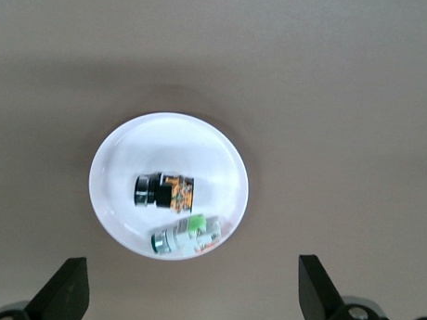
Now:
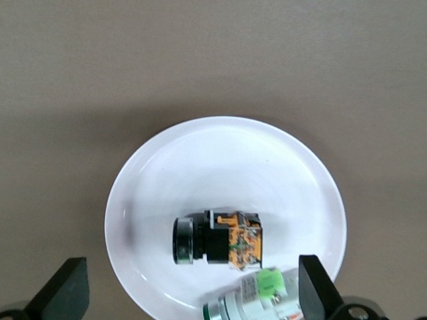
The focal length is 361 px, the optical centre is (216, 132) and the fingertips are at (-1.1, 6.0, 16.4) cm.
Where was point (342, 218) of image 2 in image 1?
[246, 188]
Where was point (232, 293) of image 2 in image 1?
[171, 228]
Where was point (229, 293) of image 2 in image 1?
[170, 228]
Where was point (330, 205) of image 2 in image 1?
[241, 178]
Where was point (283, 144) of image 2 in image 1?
[215, 136]
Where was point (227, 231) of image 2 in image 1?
[171, 187]
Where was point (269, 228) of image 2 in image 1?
[200, 188]
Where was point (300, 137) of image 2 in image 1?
[227, 135]
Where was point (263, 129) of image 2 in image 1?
[203, 125]
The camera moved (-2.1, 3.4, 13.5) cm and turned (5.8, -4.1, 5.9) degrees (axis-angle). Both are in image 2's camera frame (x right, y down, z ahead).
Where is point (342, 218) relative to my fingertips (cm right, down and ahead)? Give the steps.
Match in image 1: (246, 188)
Lens distortion: small
With the camera's turn undone = (246, 188) rotated by (-5.8, 4.1, -5.9) degrees = (281, 222)
Parallax in x = 281 - 342 = -61 px
Pixels from centre = 281 - 216 = 65 px
Depth = (focal length * move right - pixels from centre * move ahead) / parallax = (361 * (-2.1) - 65 * 13.5) / (-61) = (-758.1 - 877.5) / (-61) = -1635.6 / (-61) = 26.8 cm
Right of the camera = (x - centre x) * depth / focal length = (342 - 216) * 26.8 / 361 = 9.4 cm
Down from the camera = (y - centre y) * depth / focal length = (218 - 132) * 26.8 / 361 = 6.4 cm
From the fingertips = (right, down, depth) - fingertips = (9.4, 6.4, 26.8) - (-1.1, 6.0, 16.4) = (10.5, 0.4, 10.4) cm
Between the fingers? no
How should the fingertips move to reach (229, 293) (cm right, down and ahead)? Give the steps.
Match in image 1: (170, 228)
Lens distortion: small
With the camera's turn undone = (170, 228) rotated by (-5.8, 4.1, -5.9) degrees = (207, 271)
Parallax in x = 207 - 229 = -22 px
Pixels from centre = 207 - 216 = -9 px
Depth = (focal length * move right - pixels from centre * move ahead) / parallax = (361 * (-2.1) - (-9) * 13.5) / (-22) = (-758.1 - (-121.5)) / (-22) = -636.6 / (-22) = 28.9 cm
Right of the camera = (x - centre x) * depth / focal length = (229 - 216) * 28.9 / 361 = 1.0 cm
Down from the camera = (y - centre y) * depth / focal length = (293 - 132) * 28.9 / 361 = 12.9 cm
From the fingertips = (right, down, depth) - fingertips = (1.0, 12.9, 28.9) - (-1.1, 6.0, 16.4) = (2.1, 6.9, 12.5) cm
Between the fingers? no
